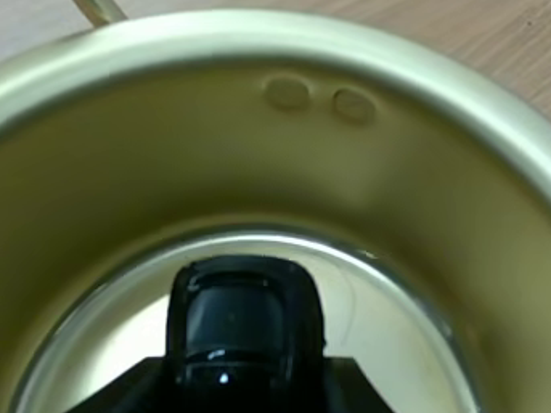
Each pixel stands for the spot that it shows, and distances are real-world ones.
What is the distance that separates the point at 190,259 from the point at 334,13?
10.8 cm

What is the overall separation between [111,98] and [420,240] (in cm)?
8.0

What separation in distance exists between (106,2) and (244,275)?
2.75 inches

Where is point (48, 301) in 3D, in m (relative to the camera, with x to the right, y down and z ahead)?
(-0.057, 0.024, 0.162)

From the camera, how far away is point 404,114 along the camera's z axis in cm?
12.6

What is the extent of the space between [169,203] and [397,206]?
0.059 metres

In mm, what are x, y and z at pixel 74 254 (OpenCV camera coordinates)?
(-50, 12, 160)

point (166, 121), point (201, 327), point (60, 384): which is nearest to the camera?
point (201, 327)

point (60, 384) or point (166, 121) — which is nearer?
point (166, 121)

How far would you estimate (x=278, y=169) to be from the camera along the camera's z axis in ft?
0.519

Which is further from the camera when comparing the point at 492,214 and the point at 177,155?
the point at 177,155

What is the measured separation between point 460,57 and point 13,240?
15.5 cm

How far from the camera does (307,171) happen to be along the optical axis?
156 millimetres

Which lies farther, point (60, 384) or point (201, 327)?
point (60, 384)

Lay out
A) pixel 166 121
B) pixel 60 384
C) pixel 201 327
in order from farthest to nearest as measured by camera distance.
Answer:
1. pixel 60 384
2. pixel 166 121
3. pixel 201 327

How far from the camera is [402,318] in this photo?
6.57 inches

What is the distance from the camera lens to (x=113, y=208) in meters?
0.157

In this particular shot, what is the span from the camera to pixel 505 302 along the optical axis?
136 millimetres

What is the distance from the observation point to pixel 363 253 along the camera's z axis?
0.172 m

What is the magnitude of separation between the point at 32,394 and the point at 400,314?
9.7cm

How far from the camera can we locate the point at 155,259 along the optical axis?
0.174 meters

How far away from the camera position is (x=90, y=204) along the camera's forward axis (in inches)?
5.96

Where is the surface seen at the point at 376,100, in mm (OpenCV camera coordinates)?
(21, -22, 126)
